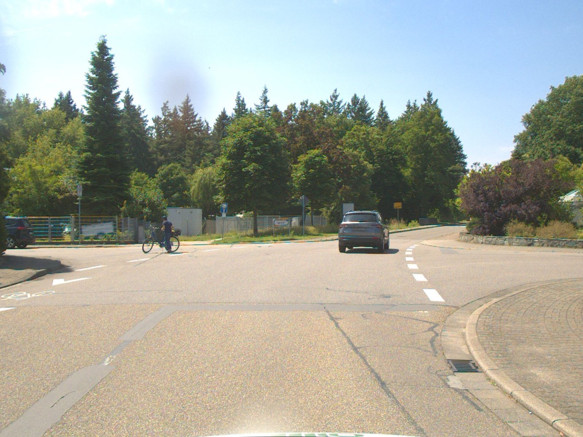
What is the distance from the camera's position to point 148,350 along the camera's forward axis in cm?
670

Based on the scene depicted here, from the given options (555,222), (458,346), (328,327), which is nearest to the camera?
(458,346)

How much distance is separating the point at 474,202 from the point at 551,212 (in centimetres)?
604

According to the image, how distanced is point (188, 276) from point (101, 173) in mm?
27962

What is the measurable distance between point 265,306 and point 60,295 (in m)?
4.53

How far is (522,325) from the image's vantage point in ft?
27.1

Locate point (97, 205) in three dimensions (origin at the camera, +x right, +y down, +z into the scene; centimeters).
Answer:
(-1348, -85, 4070)

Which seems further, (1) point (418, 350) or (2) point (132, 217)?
(2) point (132, 217)

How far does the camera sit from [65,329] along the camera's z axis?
8078 millimetres

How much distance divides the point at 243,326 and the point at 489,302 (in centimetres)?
478

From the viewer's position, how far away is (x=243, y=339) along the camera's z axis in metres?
7.26

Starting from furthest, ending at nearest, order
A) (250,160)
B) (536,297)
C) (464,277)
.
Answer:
(250,160) → (464,277) → (536,297)

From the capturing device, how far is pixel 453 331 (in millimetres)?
7982

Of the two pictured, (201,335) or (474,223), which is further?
(474,223)

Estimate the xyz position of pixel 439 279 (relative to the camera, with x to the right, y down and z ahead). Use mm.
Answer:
(3413, 1333, 13639)

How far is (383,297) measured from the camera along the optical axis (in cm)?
1086

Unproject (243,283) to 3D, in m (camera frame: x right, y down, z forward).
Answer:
(-1.04, 1.36, 12.87)

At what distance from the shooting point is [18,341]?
24.4 ft

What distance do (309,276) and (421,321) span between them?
558cm

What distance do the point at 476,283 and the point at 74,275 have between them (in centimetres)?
1047

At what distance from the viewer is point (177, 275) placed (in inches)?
585

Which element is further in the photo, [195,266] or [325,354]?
[195,266]

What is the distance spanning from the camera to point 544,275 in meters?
14.3
